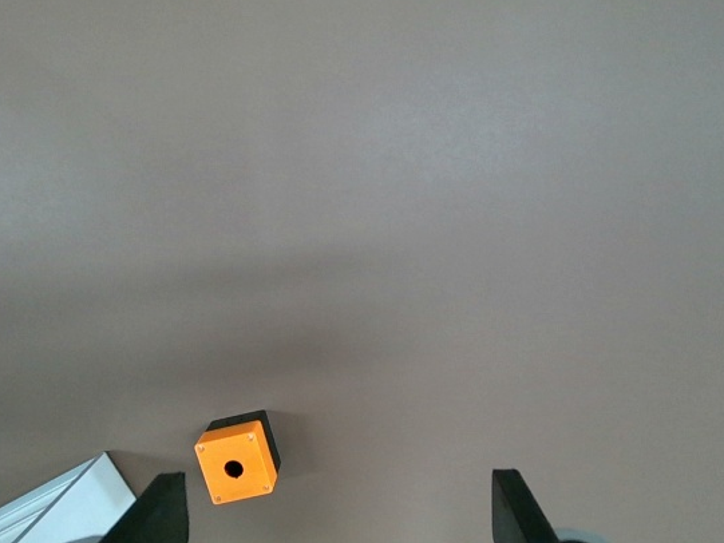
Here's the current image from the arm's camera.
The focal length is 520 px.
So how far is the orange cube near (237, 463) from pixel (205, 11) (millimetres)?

501 millimetres

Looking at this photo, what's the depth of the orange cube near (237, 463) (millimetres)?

590 millimetres

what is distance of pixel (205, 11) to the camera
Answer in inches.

22 inches

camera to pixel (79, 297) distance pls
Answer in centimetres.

61 centimetres

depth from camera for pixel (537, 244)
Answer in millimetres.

594 millimetres

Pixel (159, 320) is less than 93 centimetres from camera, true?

yes

